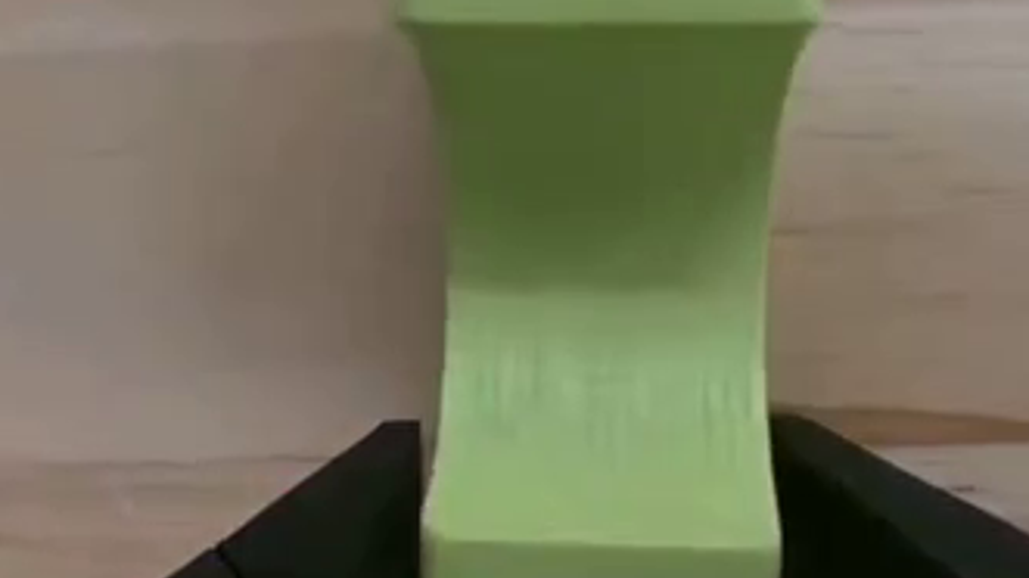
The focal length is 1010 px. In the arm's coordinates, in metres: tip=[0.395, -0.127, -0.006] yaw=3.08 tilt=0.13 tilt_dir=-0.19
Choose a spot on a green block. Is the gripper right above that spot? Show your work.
Green block: pixel (607, 346)
Where the gripper would land: (612, 456)
Error right in the picture ≈ -0.001 m
Error up in the picture ≈ 0.019 m
Picture right, in the arm's axes = (cos(yaw), sin(yaw)) = (cos(3.08), sin(3.08)) = (-0.998, 0.062)
Picture up, in the arm's axes = (-sin(yaw), cos(yaw)) = (-0.062, -0.998)
Move = error right * picture right + error up * picture up = -0.001 * (-0.998, 0.062) + 0.019 * (-0.062, -0.998) = (0.000, -0.019) m
Goal = tip + move = (0.395, -0.127) + (0.000, -0.019) = (0.395, -0.146) m
Length of the move = sqrt(0.000^2 + (-0.019)^2) = 0.019 m
Lined up (within 0.02 m)? 0.019 < 0.02, so yes
